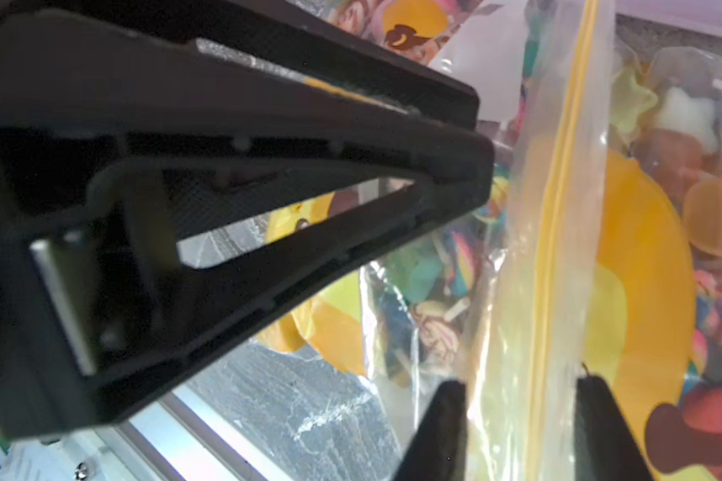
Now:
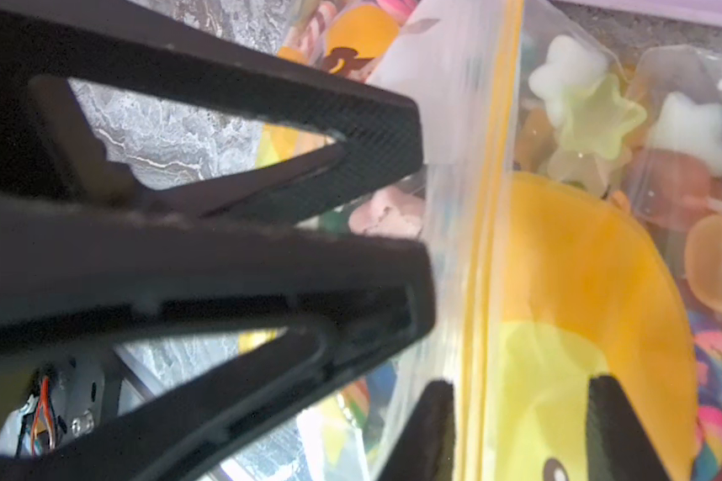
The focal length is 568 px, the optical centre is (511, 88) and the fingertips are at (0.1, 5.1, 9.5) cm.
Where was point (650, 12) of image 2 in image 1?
[659, 21]
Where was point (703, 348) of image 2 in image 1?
[696, 283]
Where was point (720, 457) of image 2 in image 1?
[700, 373]
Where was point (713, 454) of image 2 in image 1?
[696, 369]
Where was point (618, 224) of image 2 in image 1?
[637, 178]
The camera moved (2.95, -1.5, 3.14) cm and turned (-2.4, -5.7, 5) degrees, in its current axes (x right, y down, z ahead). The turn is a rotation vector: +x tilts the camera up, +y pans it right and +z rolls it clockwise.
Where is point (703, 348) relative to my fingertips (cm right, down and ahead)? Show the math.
Same point in image 1: (696, 283)
Lens distortion: small
With the camera's turn undone = (696, 283) rotated by (2.4, 5.7, -5) degrees = (774, 244)
Disparity in y = 244 − 348 = -104 px
Pixels from centre = 244 − 88 = 156 px
Depth = (focal length × move down − pixels from centre × move ahead) / disparity = (568 × (-1.5) − 156 × 3.14) / (-104) = (-852 − 489.84) / (-104) = -1341.84 / (-104) = 12.9 cm
Right of the camera ≈ 4.3 cm
Down from the camera ≈ 5.5 cm
Offset = (right, down, depth) − fingertips = (4.3, 5.5, 12.9) − (0.1, 5.1, 9.5) = (4.2, 0.4, 3.4) cm
Between the fingers? no
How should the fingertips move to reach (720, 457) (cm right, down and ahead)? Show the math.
Same point in image 1: (700, 373)
Lens distortion: small
With the camera's turn undone = (700, 373) rotated by (2.4, 5.7, -5) degrees = (785, 335)
Disparity in y = 335 − 457 = -122 px
Pixels from centre = 335 − 88 = 247 px
Depth = (focal length × move down − pixels from centre × move ahead) / disparity = (568 × (-1.5) − 247 × 3.14) / (-122) = (-852 − 775.58) / (-122) = -1627.58 / (-122) = 13.3 cm
Right of the camera ≈ 4.9 cm
Down from the camera ≈ 8.0 cm
Offset = (right, down, depth) − fingertips = (4.9, 8.0, 13.3) − (0.1, 5.1, 9.5) = (4.8, 2.9, 3.8) cm
Between the fingers? no
